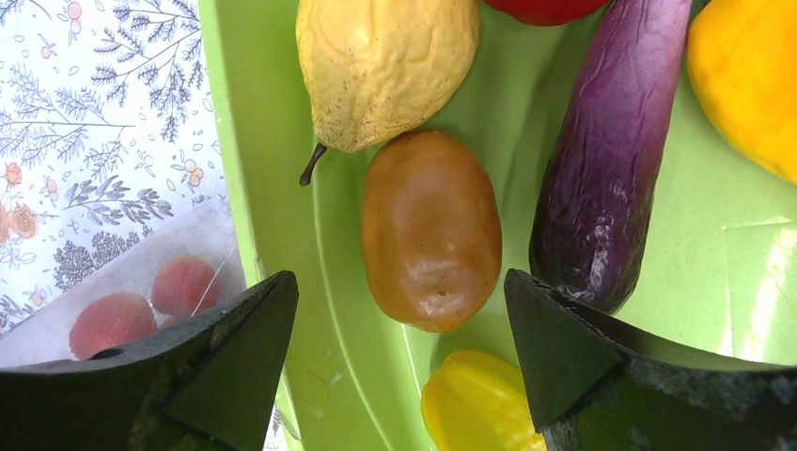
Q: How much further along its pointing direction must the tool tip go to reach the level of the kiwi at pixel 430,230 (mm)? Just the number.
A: 20
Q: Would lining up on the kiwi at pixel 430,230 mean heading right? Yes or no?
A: Yes.
